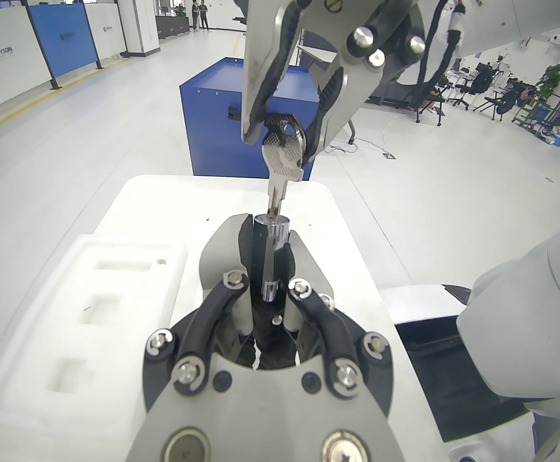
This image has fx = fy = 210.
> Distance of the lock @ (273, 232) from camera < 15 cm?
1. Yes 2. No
1
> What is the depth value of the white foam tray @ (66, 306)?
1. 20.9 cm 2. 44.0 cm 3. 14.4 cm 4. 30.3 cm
4
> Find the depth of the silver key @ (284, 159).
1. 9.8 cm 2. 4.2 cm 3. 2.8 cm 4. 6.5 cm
1
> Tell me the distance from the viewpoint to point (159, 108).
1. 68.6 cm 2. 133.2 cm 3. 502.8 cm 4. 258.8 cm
4
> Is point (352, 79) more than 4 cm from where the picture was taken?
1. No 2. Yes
2
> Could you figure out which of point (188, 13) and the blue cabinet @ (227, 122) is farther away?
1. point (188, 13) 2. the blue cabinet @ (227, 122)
1
